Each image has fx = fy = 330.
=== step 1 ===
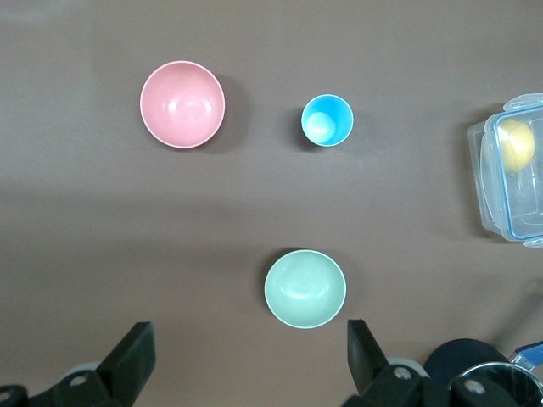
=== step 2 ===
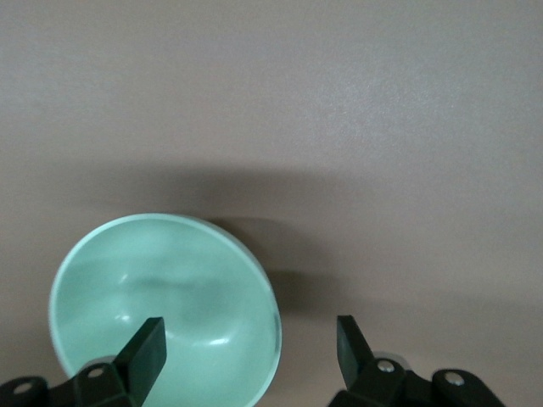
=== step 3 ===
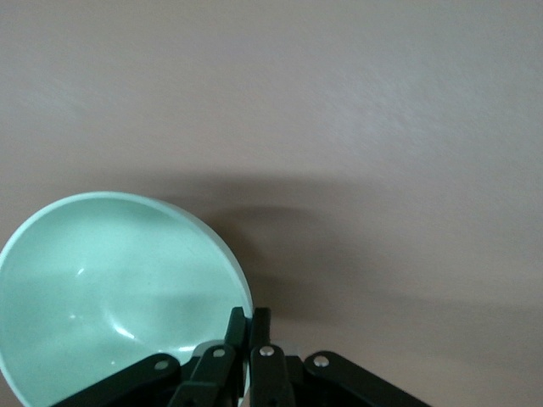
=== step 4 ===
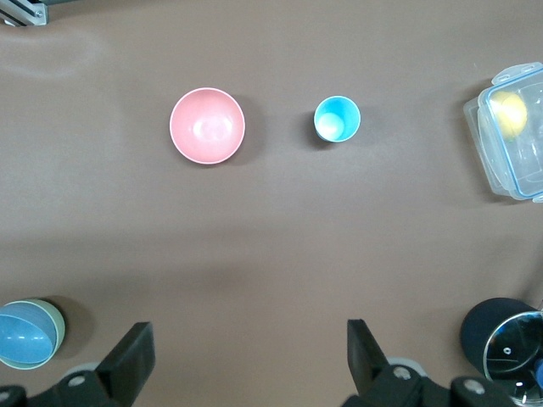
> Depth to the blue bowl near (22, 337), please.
about 61.1 centimetres
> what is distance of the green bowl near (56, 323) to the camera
about 63.1 centimetres
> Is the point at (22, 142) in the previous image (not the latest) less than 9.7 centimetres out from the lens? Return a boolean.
false
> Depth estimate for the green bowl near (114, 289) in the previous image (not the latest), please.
about 18.9 centimetres
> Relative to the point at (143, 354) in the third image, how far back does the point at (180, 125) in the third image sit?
about 3.2 centimetres
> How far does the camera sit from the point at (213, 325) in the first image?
about 60.6 centimetres
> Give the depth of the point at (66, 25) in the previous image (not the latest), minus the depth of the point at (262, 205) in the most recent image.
-42.2 centimetres
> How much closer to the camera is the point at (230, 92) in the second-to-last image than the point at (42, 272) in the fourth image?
45.4 centimetres
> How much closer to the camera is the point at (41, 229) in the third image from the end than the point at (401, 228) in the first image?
34.2 centimetres
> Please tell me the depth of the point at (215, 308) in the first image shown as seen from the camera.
about 60.3 centimetres
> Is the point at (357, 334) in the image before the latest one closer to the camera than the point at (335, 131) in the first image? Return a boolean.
true
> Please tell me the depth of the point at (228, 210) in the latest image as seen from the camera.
about 64.8 centimetres
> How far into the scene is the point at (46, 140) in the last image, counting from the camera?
about 65.1 centimetres
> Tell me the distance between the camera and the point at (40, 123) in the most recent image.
about 64.9 centimetres
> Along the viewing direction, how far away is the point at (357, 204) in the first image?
about 57.9 centimetres
